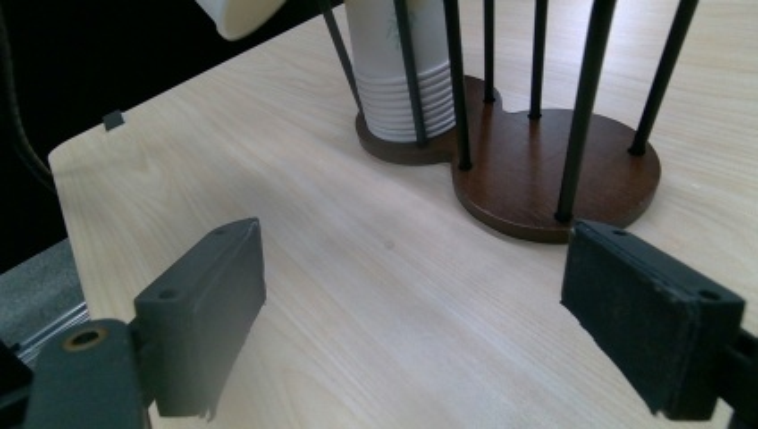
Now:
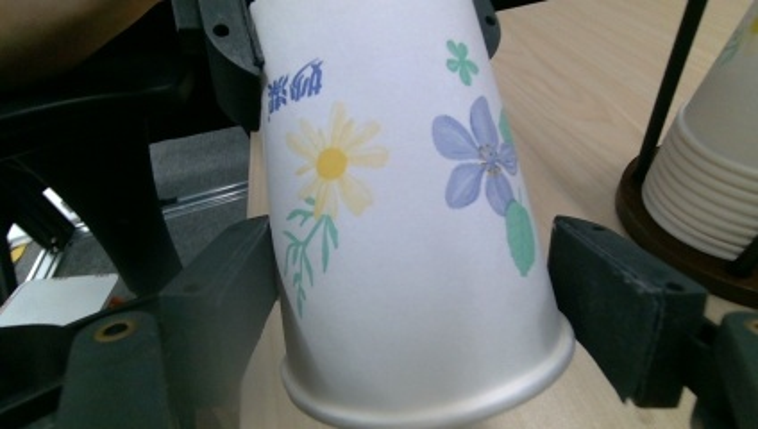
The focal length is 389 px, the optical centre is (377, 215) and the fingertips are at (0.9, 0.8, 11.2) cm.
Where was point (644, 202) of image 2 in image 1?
[369, 129]
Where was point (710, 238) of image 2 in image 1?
[401, 131]
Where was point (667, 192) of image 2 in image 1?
[371, 115]
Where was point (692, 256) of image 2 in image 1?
[402, 147]
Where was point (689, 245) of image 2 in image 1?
[396, 142]
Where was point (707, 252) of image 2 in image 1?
[405, 142]
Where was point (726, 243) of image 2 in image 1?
[408, 131]
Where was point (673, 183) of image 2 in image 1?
[369, 108]
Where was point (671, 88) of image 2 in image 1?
[342, 50]
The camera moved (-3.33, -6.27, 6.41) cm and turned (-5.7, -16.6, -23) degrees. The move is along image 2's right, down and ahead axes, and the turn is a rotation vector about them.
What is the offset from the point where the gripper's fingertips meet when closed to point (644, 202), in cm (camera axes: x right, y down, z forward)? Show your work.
Match in image 1: (369, 129)
Lens distortion: small
Corrected for the turn = (369, 129) rotated by (5.7, 16.6, 23) degrees = (529, 110)
Shift in x = 529 - 644 = -115 px
Pixels from centre = 529 - 377 = 152 px
Depth = (focal length × move right - pixels from centre × move ahead) / shift = (389 × (-3.33) - 152 × 6.41) / (-115) = (-1295.37 - 974.32) / (-115) = -2269.69 / (-115) = 19.7 cm
Right of the camera ≈ 13.7 cm
Down from the camera ≈ -0.6 cm
From the fingertips = (right, down, depth) - fingertips = (13.7, -0.6, 19.7) - (0.9, 0.8, 11.2) = (12.8, -1.4, 8.5) cm
Between the fingers? no
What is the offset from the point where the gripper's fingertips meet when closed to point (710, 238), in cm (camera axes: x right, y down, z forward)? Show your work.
Match in image 1: (401, 131)
Lens distortion: small
Corrected for the turn = (401, 131) rotated by (5.7, 16.6, 23) degrees = (562, 124)
Shift in x = 562 - 710 = -148 px
Pixels from centre = 562 - 377 = 185 px
Depth = (focal length × move right - pixels from centre × move ahead) / shift = (389 × (-3.33) - 185 × 6.41) / (-148) = (-1295.37 - 1185.85) / (-148) = -2481.22 / (-148) = 16.8 cm
Right of the camera ≈ 14.6 cm
Down from the camera ≈ 1.0 cm
From the fingertips = (right, down, depth) - fingertips = (14.6, 1.0, 16.8) - (0.9, 0.8, 11.2) = (13.7, 0.2, 5.6) cm
Between the fingers? no
